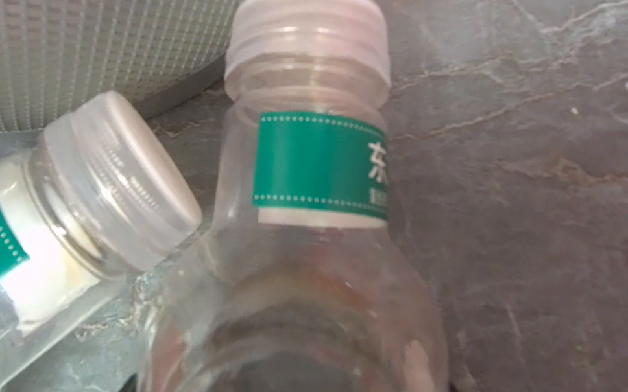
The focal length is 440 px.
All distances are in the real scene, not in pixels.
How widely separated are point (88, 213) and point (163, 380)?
0.036 metres

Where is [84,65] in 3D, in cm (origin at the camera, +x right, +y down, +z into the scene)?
(-5.5, -2.9, 9.7)

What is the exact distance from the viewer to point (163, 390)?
0.073 metres

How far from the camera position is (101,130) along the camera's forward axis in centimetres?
9.0

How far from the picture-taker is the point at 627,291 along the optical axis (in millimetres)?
133

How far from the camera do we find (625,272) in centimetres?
13.4

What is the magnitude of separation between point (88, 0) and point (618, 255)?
0.150 meters

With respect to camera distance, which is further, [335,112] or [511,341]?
[511,341]

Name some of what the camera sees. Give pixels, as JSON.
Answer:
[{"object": "clear bottle", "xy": [310, 172]}]

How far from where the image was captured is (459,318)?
0.132 metres

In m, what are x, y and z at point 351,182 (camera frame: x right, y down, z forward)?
(0.007, -0.003, 0.090)

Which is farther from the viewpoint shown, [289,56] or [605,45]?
[605,45]

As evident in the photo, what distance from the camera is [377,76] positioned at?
9.7 centimetres

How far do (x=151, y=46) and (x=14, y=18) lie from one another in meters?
0.034

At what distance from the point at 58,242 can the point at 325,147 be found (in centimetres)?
5.8

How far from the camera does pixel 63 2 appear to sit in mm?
76

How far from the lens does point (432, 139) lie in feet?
0.449
